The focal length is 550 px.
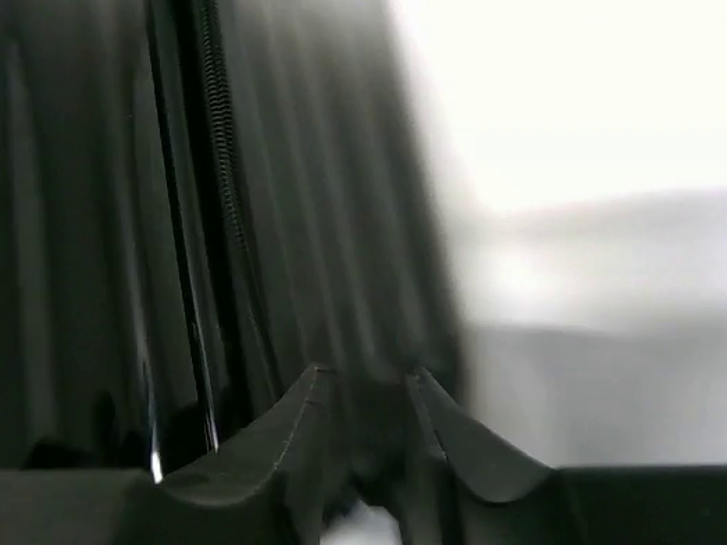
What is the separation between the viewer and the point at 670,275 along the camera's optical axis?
179mm

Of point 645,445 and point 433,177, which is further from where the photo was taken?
point 433,177

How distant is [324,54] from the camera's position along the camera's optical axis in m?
0.24

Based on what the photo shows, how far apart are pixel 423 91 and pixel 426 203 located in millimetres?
53

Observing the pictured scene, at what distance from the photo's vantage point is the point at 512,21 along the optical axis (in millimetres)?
225

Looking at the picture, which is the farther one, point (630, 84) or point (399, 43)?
point (399, 43)

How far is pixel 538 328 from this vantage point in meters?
0.21

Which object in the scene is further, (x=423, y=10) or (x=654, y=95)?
(x=423, y=10)

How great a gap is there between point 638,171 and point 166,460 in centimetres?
19.8

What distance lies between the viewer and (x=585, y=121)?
20.3 cm

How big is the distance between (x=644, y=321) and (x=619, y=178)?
0.05 m

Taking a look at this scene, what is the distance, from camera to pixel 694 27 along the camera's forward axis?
0.586 ft

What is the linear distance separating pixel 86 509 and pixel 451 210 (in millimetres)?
219

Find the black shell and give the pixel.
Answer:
(298, 164)

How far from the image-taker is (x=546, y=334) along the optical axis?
8.23 inches

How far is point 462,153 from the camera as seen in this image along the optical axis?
0.24 m

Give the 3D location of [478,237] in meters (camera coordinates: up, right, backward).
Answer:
(0.015, 0.050, -0.232)

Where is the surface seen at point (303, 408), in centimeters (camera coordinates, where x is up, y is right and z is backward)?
(-2.7, -1.2, -10.6)
